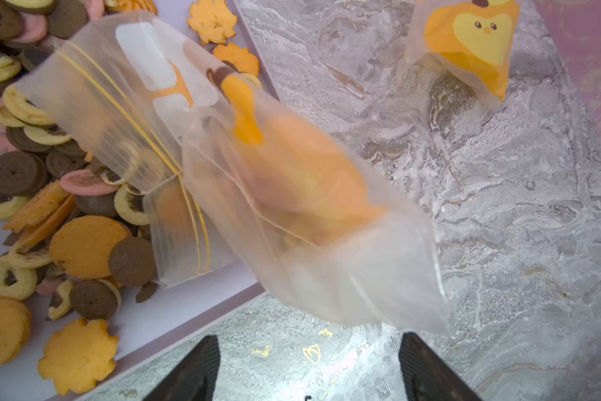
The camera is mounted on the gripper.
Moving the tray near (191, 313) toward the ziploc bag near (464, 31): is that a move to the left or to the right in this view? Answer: right
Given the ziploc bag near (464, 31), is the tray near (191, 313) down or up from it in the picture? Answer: down
